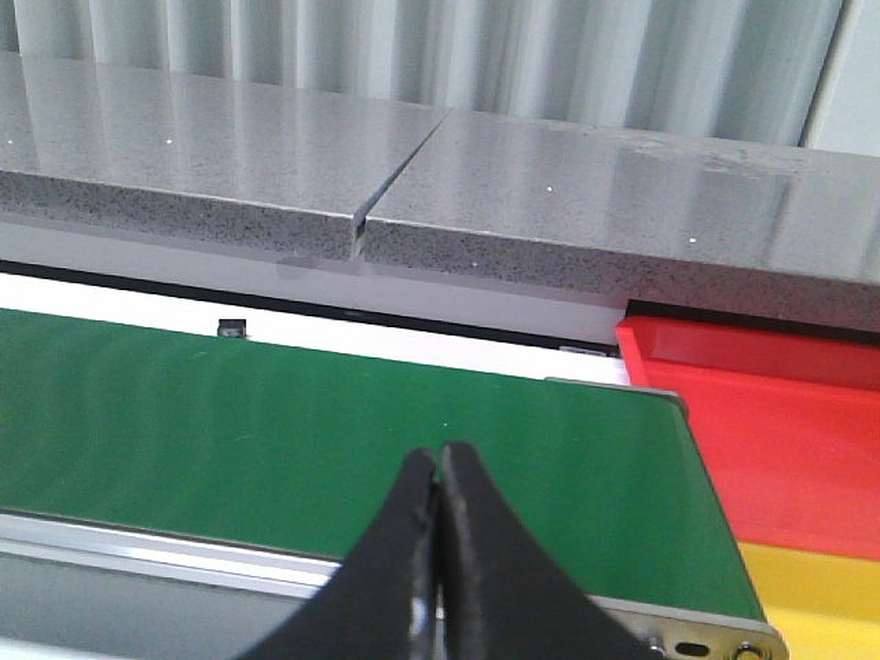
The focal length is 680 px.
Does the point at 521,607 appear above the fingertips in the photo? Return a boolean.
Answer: false
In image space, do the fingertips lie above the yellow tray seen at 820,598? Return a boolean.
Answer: true
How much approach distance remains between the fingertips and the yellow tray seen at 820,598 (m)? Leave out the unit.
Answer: 0.164
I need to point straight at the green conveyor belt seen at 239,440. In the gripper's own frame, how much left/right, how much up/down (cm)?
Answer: 9.2 left, 9.0 down
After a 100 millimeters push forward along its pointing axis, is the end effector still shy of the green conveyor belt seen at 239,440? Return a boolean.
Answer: true
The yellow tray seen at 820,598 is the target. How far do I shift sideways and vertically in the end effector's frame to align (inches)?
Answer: 7.1 right, 6.8 down
